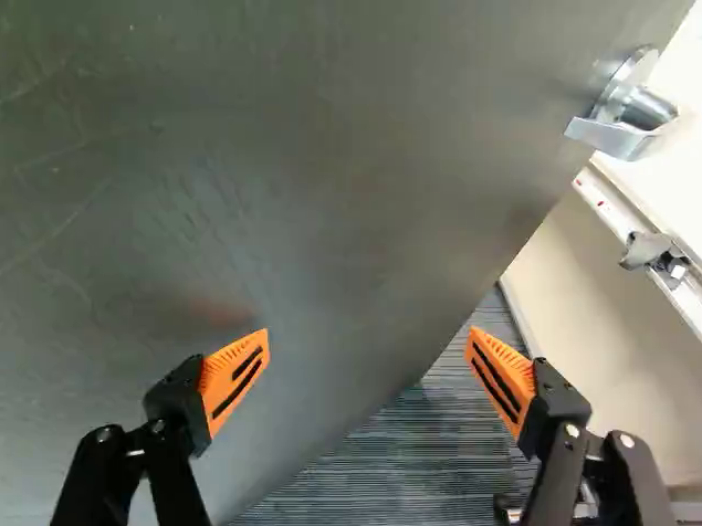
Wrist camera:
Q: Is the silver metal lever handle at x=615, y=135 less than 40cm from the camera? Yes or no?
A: Yes.
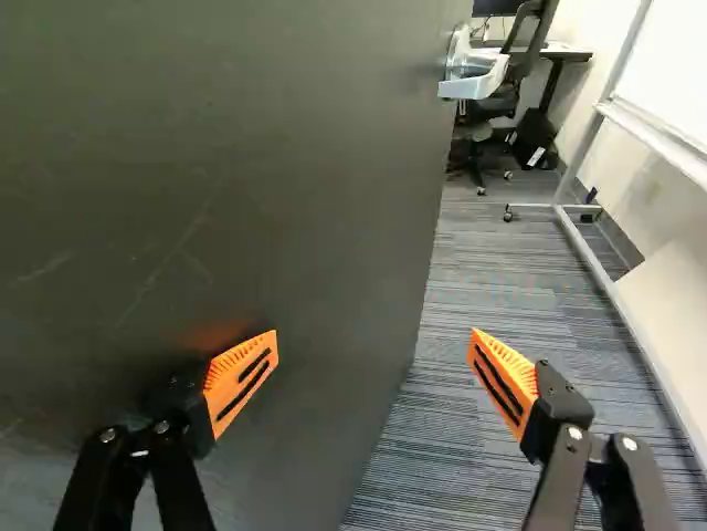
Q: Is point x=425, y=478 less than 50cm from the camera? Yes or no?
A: No.
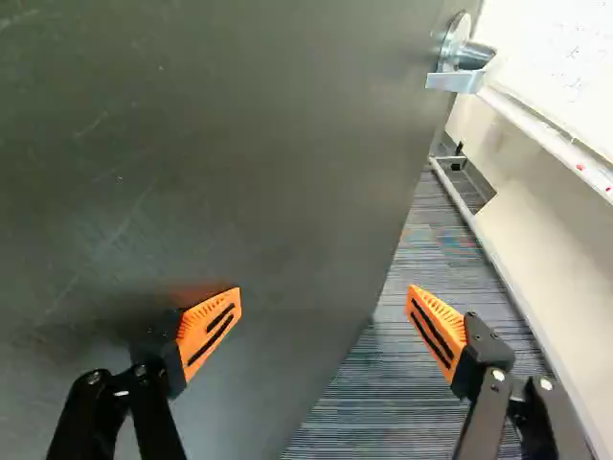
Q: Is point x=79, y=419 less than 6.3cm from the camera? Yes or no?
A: No.
